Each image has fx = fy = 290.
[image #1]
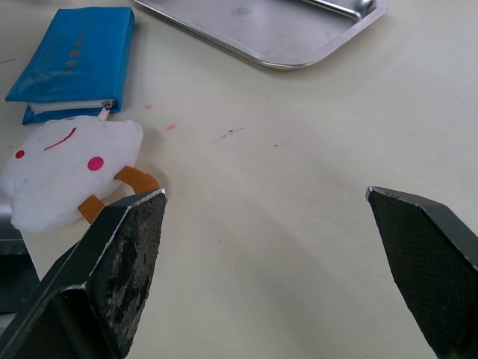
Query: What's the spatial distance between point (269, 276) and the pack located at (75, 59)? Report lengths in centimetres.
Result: 26.1 cm.
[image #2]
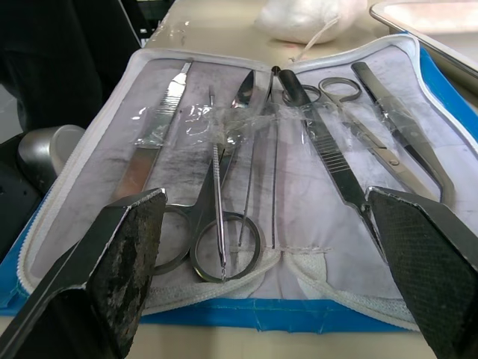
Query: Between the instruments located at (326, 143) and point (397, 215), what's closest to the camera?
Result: Point (397, 215).
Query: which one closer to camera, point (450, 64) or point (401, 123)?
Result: Point (401, 123).
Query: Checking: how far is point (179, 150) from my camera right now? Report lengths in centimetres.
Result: 12.5 cm.
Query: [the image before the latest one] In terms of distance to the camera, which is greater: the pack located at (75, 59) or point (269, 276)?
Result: The pack located at (75, 59).
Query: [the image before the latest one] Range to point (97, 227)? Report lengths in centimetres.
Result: 6.7 cm.
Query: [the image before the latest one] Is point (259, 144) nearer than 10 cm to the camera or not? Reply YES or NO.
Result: NO.
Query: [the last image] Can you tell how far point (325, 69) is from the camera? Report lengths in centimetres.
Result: 17.8 cm.
